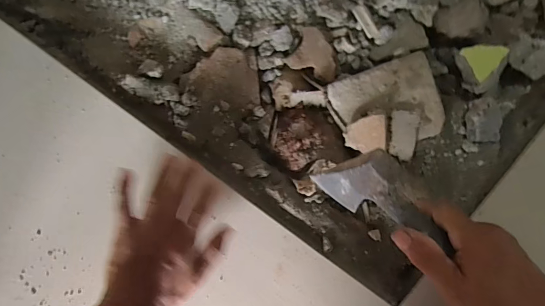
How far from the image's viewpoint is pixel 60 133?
1.322 feet

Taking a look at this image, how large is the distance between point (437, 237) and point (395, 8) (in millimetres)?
273

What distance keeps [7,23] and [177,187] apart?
0.268m

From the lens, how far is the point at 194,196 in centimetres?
35.3

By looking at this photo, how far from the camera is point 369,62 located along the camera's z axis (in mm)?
431

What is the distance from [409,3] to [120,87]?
13.61 inches

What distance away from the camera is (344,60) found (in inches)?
17.08

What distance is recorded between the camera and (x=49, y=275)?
0.413 meters

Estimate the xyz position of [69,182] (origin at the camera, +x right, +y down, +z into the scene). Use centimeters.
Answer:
(-22.8, 3.3, 40.5)

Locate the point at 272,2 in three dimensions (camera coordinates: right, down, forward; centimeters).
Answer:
(0.0, -17.6, 42.0)

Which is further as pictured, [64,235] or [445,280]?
[64,235]

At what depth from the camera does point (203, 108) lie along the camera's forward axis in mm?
414

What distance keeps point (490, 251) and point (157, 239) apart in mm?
277

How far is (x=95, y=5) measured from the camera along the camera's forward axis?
429 mm

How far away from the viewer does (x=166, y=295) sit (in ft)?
1.078

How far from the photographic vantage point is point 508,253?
26.5 centimetres

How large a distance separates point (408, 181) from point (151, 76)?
32.0 centimetres

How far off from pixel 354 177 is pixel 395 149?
148mm

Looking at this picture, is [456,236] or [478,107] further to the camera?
[478,107]

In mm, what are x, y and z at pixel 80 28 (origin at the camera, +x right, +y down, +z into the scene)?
(-224, -146, 420)
